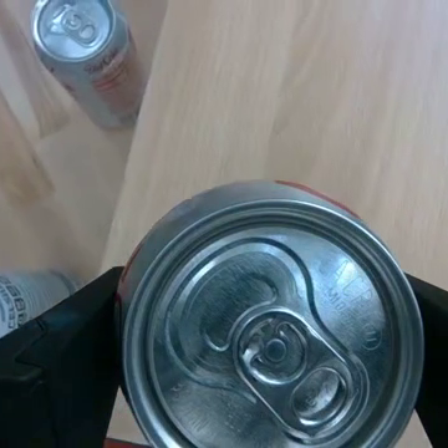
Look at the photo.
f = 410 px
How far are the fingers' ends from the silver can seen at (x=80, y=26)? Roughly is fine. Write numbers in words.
two hundred thirty-four millimetres
